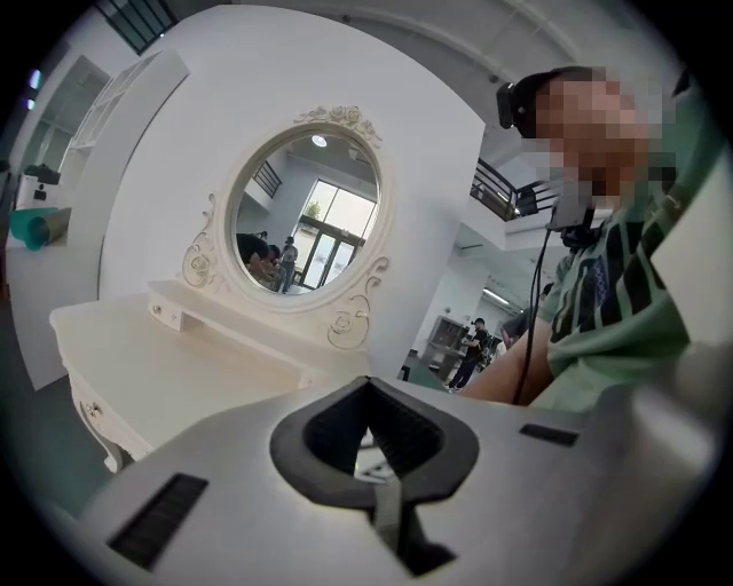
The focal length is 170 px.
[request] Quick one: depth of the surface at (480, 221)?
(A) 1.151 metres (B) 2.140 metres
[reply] (B)
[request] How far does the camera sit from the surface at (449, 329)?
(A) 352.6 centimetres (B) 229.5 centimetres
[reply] (A)
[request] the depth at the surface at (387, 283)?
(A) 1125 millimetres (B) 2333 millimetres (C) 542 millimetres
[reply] (C)
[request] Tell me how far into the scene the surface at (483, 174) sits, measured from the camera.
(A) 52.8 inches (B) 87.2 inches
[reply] (B)
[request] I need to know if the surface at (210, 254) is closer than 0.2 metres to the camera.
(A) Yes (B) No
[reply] (B)
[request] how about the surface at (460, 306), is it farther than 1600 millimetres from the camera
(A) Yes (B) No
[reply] (A)
